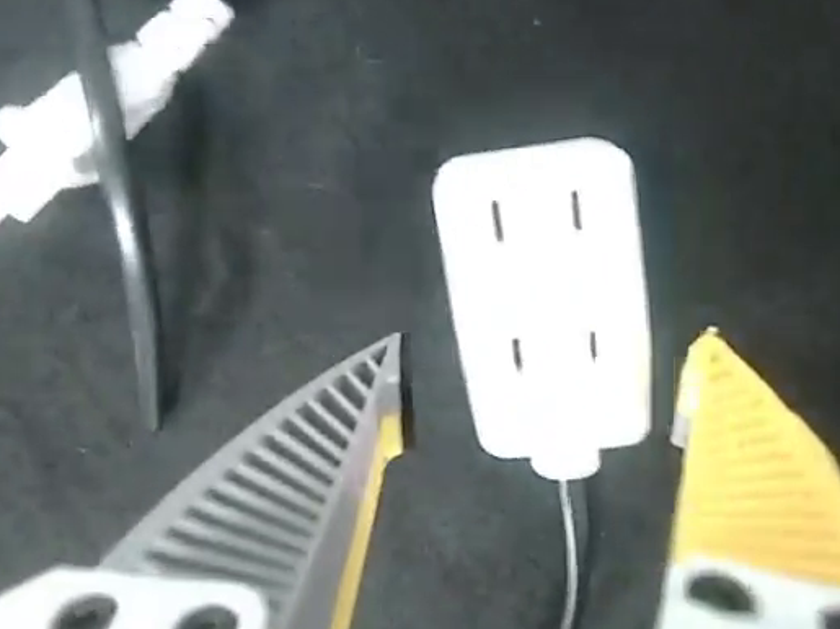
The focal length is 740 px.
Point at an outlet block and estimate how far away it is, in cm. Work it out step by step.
Location: (545, 292)
Edge pixels: (454, 327), (646, 298)
Apparent span = sqrt((646 - 454)^2 + (327 - 298)^2) = 194 px
Actual span ≈ 3.0 cm
Depth = focal length * actual span / apparent span = 740 * 3.0 / 194 = 11.4 cm
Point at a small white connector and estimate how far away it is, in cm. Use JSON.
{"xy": [57, 127], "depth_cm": 11.5}
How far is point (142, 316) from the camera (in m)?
0.129
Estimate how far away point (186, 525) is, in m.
0.085
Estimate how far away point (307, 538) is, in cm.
8.5
